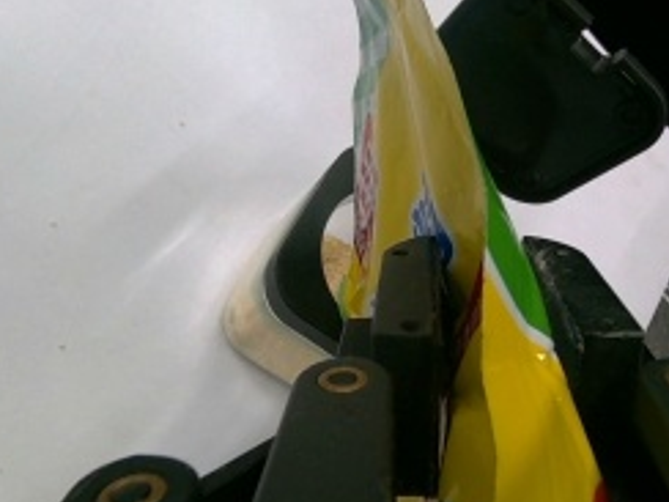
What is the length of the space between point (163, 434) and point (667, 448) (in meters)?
0.214

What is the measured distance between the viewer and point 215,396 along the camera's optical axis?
252 millimetres

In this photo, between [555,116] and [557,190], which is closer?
[555,116]

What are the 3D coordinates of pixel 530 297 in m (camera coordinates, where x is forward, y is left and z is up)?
(0.080, -0.027, -0.006)

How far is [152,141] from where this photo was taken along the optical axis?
275 millimetres

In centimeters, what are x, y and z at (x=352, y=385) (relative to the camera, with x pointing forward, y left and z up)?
(7.3, -0.2, -1.7)

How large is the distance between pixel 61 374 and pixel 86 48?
0.458ft

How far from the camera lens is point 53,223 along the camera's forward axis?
0.250 meters

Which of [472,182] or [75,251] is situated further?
[75,251]

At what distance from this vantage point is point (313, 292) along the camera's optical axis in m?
0.194

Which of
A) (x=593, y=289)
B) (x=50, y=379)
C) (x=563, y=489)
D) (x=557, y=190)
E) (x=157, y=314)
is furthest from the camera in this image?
(x=157, y=314)

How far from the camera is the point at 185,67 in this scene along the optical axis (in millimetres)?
291

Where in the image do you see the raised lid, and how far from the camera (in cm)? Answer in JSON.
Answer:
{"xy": [552, 80], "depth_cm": 17.7}

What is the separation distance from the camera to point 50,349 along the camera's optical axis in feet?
0.774

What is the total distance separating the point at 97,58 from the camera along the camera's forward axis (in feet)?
0.908

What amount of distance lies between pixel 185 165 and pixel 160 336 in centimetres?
7.6

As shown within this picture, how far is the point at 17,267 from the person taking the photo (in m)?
0.240

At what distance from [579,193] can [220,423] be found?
258mm
